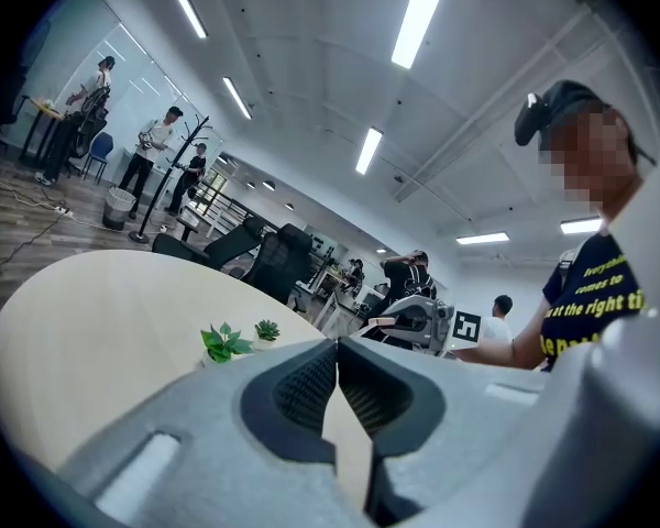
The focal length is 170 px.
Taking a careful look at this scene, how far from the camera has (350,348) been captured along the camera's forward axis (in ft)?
0.311

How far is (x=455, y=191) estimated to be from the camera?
258.5cm

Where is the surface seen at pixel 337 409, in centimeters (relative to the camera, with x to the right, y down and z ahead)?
(1.7, 42.3, 39.5)

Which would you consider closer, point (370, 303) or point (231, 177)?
point (370, 303)

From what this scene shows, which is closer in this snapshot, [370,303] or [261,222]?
[261,222]

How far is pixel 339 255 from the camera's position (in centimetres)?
476.0

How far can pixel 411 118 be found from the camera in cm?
191.3

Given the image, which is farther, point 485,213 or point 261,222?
point 485,213

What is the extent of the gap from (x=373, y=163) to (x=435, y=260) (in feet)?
10.088

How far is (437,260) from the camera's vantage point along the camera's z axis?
4176 millimetres

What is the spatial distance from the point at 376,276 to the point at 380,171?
2.842 meters

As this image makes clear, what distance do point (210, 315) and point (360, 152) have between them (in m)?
4.137

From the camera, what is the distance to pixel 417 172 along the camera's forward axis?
272.3cm

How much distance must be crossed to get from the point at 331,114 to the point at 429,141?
2069 millimetres

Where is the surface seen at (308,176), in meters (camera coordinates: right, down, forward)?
(-0.577, -2.297, 4.036)

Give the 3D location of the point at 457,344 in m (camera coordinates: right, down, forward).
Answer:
(0.226, 0.148, 0.237)

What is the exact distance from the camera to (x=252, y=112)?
11.364 feet

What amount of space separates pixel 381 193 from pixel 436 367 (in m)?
4.639

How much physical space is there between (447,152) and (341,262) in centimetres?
361.2

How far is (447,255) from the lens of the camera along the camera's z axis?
4.164m

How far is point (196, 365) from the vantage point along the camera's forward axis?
0.265 metres

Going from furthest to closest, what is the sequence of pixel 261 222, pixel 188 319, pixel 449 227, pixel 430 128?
1. pixel 449 227
2. pixel 430 128
3. pixel 261 222
4. pixel 188 319

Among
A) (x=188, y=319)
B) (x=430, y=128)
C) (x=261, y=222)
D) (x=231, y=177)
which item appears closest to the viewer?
(x=188, y=319)
